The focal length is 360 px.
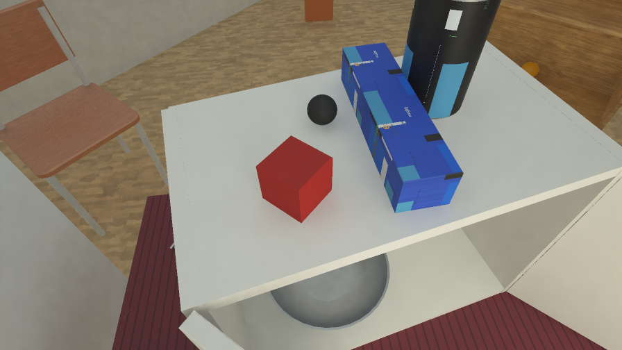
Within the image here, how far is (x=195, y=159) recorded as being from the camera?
327 mm

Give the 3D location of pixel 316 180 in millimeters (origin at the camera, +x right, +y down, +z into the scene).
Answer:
(4, 4, 264)

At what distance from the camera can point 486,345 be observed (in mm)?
483

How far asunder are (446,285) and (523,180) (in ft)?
0.891

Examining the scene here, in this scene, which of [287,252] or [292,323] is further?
[292,323]

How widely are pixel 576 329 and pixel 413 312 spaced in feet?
0.721

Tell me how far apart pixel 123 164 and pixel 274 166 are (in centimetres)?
197.3

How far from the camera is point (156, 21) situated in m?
2.548

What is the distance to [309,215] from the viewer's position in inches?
11.19

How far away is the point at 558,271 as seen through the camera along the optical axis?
0.440m

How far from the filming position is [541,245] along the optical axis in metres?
0.426

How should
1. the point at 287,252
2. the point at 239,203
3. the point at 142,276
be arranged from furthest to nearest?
the point at 142,276
the point at 239,203
the point at 287,252

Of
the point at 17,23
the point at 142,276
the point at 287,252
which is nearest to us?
the point at 287,252

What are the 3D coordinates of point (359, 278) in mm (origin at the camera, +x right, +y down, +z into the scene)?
(71, 153, 527)

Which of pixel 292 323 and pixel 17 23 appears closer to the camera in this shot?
pixel 292 323

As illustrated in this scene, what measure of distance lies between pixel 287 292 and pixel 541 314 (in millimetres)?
364

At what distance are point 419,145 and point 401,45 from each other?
2646 mm

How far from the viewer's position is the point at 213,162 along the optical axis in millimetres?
323

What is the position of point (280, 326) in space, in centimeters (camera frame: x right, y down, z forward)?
(-4.3, 20.8, 49.1)

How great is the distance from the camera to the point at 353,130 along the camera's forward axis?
34.6cm

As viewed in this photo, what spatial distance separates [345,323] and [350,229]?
0.789 feet

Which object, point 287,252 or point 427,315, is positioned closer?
point 287,252

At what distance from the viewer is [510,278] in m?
0.497
